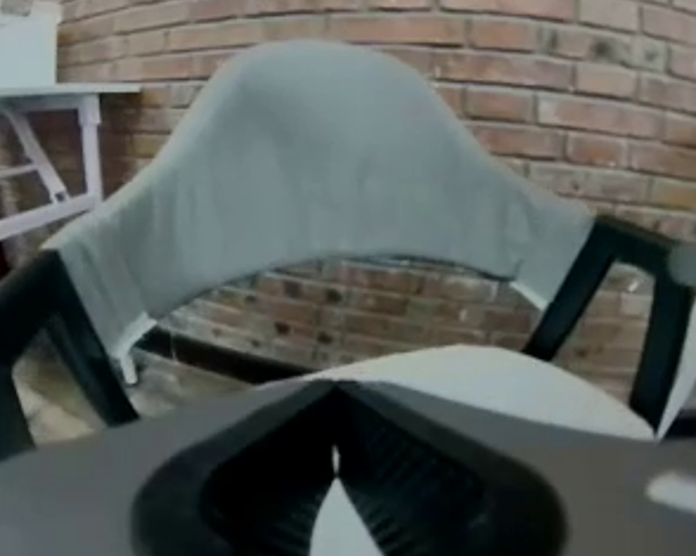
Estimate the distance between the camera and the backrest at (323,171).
40.1 cm
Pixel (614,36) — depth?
43.8 cm
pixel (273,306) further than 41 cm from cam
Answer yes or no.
yes
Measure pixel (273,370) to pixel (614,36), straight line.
102.0 cm
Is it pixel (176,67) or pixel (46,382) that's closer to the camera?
pixel (176,67)
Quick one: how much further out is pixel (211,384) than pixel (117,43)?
33.6 cm
